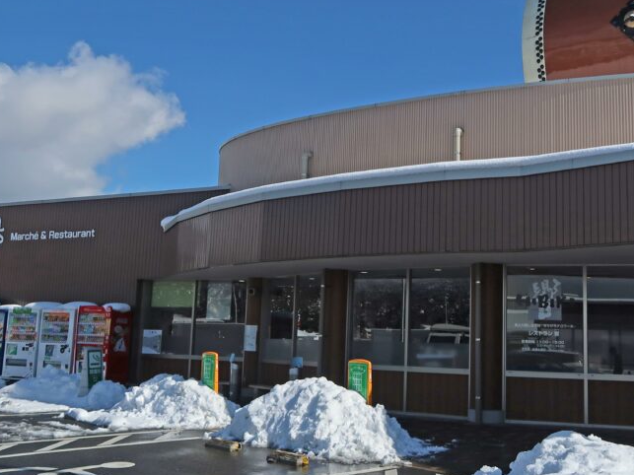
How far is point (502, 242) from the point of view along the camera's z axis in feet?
38.4

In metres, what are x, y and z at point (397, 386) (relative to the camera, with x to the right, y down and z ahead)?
(1.59, 2.92, 14.98)

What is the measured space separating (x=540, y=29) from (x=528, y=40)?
0.32 meters

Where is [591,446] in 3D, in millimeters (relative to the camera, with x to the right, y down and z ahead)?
(2710, 2075, 7440)

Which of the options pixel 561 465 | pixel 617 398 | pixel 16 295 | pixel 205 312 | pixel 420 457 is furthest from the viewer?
pixel 16 295

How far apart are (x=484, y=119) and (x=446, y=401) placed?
533cm

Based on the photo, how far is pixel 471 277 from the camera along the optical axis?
1394 centimetres

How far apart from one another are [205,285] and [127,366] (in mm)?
3331

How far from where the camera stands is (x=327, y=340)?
51.4 feet

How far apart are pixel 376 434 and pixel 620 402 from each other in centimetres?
478

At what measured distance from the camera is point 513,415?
44.6ft

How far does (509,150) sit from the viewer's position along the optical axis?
44.4 ft

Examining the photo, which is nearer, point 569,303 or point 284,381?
point 569,303

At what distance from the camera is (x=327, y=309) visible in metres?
15.8

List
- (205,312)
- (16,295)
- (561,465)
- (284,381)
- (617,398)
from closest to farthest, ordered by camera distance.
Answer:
(561,465)
(617,398)
(284,381)
(205,312)
(16,295)

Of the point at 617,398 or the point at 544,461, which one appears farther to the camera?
the point at 617,398

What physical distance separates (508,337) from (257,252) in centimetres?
493

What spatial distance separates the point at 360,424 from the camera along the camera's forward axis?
36.4 feet

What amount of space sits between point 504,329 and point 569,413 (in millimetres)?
1826

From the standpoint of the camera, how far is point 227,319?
19.5 meters

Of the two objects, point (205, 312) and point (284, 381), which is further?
point (205, 312)

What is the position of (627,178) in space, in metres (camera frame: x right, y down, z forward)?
(4.37, -0.82, 10.42)

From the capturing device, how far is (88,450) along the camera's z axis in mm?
11308
